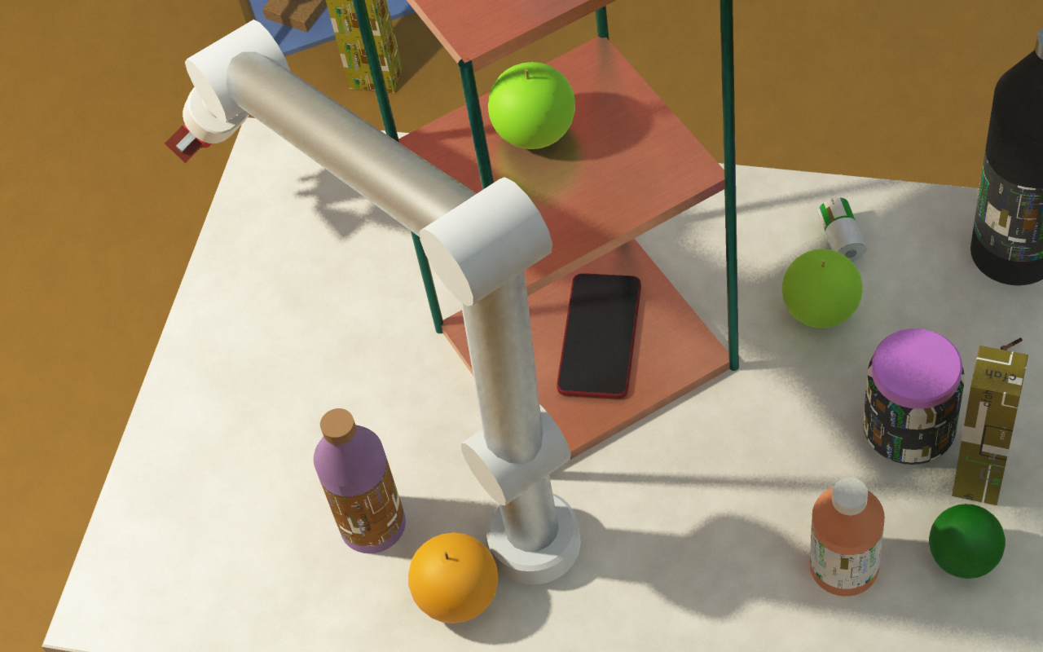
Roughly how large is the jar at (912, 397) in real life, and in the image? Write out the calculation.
Physical size ≈ 13.1 cm
Edges: (903, 463), (922, 329)
Size in the image = √((922 − 903)² + (463 − 329)²) = 135 px
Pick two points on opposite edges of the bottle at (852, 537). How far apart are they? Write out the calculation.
Physical size ≈ 6.1 cm
Edges: (811, 533), (882, 540)
Size in the image = √((882 − 811)² + (540 − 533)²) = 71 px
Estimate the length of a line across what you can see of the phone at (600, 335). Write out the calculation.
Physical size ≈ 7.0 cm
Edges: (565, 331), (634, 340)
Size in the image = √((634 − 565)² + (340 − 331)²) = 70 px
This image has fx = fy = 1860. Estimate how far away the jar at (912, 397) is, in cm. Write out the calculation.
Distance = focal length × physical size / size in the image = 1860 × 13.1 / 135 = 180.5 cm
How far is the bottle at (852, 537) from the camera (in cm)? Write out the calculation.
Distance = focal length × physical size / size in the image = 1860 × 6.1 / 71 = 159.8 cm
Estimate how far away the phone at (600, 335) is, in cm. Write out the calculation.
Distance = focal length × physical size / size in the image = 1860 × 7.0 / 70 = 186.0 cm
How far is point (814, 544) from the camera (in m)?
1.645
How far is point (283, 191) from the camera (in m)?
2.026
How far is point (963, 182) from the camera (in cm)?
276.3
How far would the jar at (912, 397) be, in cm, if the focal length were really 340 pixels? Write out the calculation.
Distance = focal length × physical size / size in the image = 340 × 13.1 / 135 = 33.0 cm
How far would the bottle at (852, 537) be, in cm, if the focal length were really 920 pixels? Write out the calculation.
Distance = focal length × physical size / size in the image = 920 × 6.1 / 71 = 79.0 cm
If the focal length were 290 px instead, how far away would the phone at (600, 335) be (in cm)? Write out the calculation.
Distance = focal length × physical size / size in the image = 290 × 7.0 / 70 = 29.0 cm
